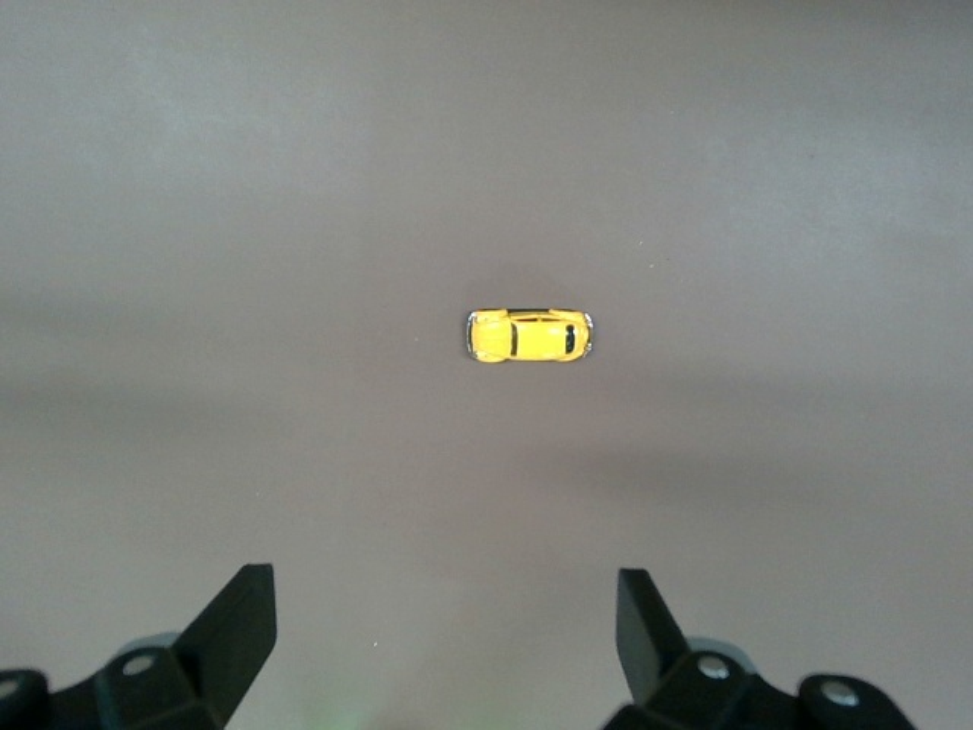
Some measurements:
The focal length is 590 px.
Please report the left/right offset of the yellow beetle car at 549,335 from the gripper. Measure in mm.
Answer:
The side offset from the fingertips to the yellow beetle car at 549,335 works out to 65 millimeters to the right.
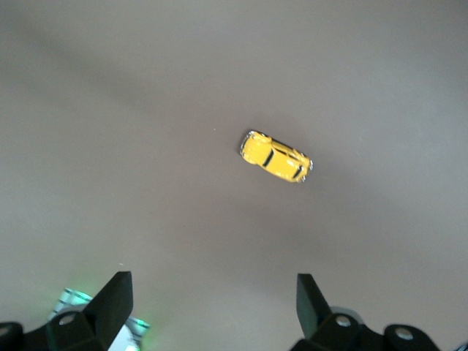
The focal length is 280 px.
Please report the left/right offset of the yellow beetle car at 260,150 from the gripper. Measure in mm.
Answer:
The side offset from the fingertips to the yellow beetle car at 260,150 works out to 50 millimeters to the right.
